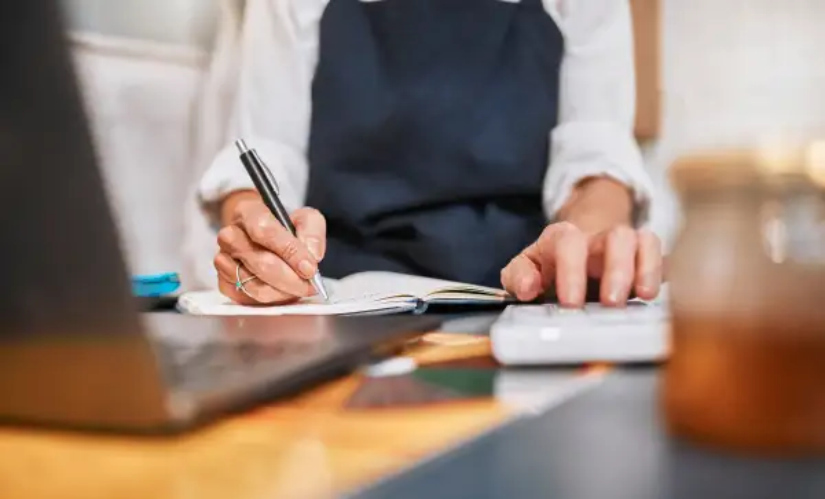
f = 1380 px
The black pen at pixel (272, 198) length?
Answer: Roughly 15.1 centimeters.
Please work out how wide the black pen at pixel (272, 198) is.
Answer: About 1.2 centimeters across.
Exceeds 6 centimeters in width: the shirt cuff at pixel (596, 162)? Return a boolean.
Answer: true
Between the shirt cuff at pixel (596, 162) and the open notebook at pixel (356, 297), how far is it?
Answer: That's roughly 38.3 centimeters.
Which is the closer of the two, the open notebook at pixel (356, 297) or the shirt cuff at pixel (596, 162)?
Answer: Going with the open notebook.
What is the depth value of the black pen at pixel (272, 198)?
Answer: Maybe 113.6 centimeters.
